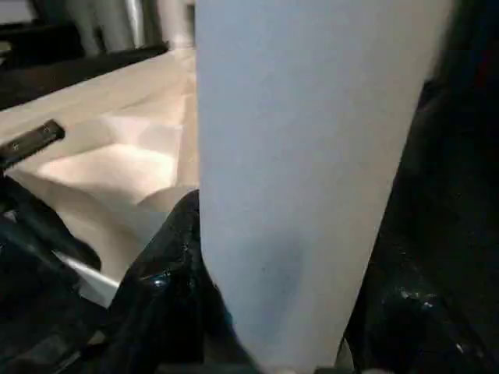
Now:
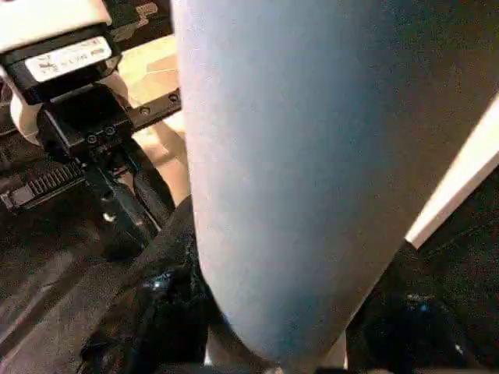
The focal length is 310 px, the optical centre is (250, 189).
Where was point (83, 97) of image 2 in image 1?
out of view
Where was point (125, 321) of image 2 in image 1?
on the gripper
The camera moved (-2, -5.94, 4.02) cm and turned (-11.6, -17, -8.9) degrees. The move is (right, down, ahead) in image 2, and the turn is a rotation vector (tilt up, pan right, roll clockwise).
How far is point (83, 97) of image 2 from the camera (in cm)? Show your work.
Same point in image 1: out of view, so can't triangulate
Depth by eye: about 19.0 cm
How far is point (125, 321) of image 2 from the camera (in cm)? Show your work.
Same point in image 1: it moves with the camera, so can't triangulate
Depth by eye: about 6.1 cm
